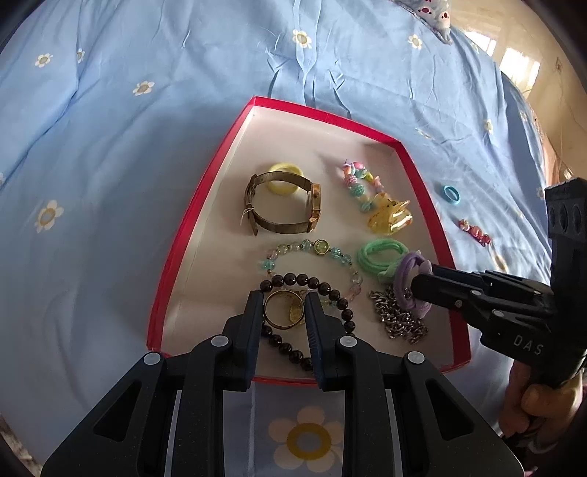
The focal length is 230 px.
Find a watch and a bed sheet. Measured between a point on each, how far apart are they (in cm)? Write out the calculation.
Watch: pixel (312, 204), depth ≈ 16.2 cm
Bed sheet: pixel (121, 98), depth ≈ 28.5 cm
Gap across the image ≈ 41.5 cm
Depth gap = 28.5 - 16.2 = 12.3 cm
Straight-line distance = √(gap across the image² + depth gap²) = √(41.5² + 12.3²) = 43.3 cm
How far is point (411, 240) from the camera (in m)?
0.190
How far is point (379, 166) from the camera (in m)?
0.255
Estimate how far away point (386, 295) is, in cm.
15.2
